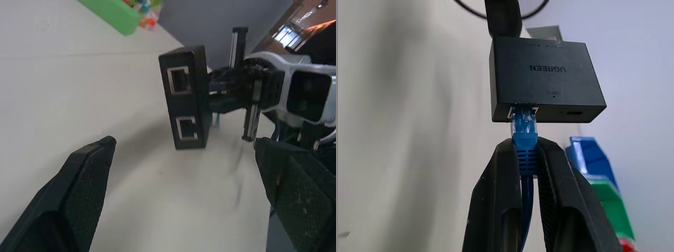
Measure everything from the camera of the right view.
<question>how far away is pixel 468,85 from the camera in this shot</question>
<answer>281 millimeters</answer>
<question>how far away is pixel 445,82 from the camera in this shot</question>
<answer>245 millimeters</answer>
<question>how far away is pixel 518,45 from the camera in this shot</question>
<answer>116 millimeters</answer>
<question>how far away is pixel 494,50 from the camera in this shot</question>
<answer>112 millimeters</answer>
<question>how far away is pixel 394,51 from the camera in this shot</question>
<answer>198 millimeters</answer>
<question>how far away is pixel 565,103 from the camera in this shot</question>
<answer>99 millimeters</answer>
